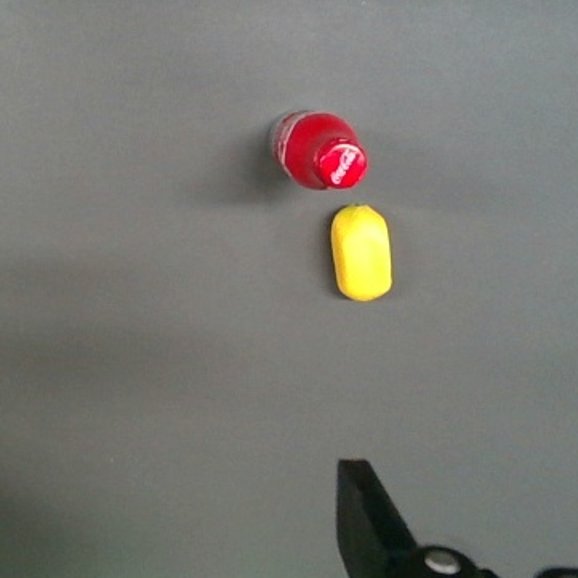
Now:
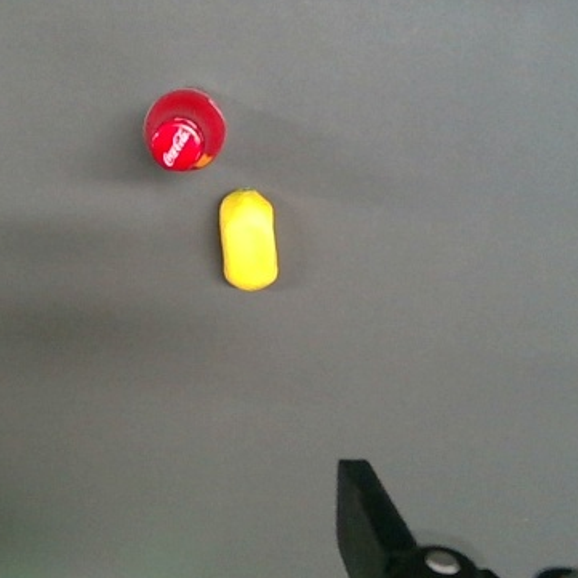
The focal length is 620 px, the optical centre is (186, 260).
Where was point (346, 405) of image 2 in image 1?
[455, 407]
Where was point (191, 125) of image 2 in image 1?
[354, 146]
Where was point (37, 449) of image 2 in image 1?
[154, 468]
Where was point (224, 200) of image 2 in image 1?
[337, 216]
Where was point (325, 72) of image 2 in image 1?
[427, 89]
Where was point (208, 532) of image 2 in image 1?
[323, 541]
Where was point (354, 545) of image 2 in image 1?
on the gripper
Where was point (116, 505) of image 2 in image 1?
[231, 519]
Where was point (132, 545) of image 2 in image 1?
[247, 559]
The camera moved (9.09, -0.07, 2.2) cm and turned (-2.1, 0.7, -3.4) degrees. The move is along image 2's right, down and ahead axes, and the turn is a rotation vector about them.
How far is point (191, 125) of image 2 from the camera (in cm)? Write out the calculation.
In image 1: (354, 146)
Lens distortion: small
Without the rotation = (354, 146) rotated by (2.1, -0.7, 3.4) degrees = (354, 133)
Shift in x = 354 - 191 = 163 px
Pixels from centre = 354 - 186 = 168 px
Depth = (focal length * move right - pixels from centre * move ahead) / shift = (620 * 9.09 - 168 * 2.2) / 163 = (5635.8 - 369.6) / 163 = 5266.2 / 163 = 32.3 cm
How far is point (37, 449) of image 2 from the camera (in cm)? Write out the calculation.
In image 1: (154, 468)
Lens distortion: small
Without the rotation = (154, 468) rotated by (2.1, -0.7, 3.4) degrees = (135, 441)
Shift in x = 135 - 37 = 98 px
Pixels from centre = 135 - 186 = -51 px
Depth = (focal length * move right - pixels from centre * move ahead) / shift = (620 * 9.09 - (-51) * 2.2) / 98 = (5635.8 - (-112.2)) / 98 = 5748 / 98 = 58.7 cm
